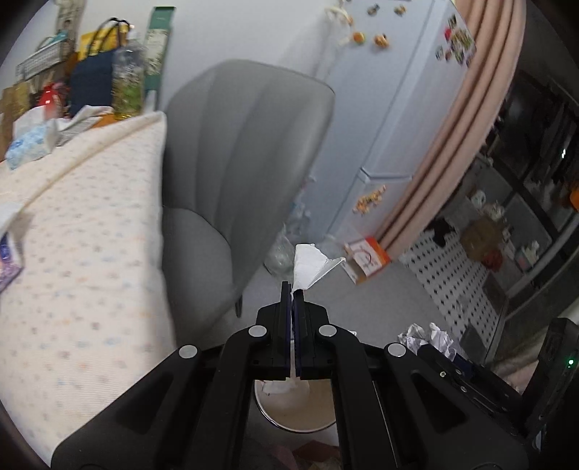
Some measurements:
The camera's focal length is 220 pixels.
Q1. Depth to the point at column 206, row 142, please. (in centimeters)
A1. Looks like 52.2 cm.

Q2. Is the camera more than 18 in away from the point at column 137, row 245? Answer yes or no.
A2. No.

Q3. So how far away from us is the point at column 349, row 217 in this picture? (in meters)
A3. Looks like 0.992 m.

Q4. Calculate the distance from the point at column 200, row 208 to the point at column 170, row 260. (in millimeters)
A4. Best guess: 190 mm.

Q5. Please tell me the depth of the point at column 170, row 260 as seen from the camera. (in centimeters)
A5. Depth: 50.6 cm.

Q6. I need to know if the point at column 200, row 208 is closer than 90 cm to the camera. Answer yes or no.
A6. Yes.

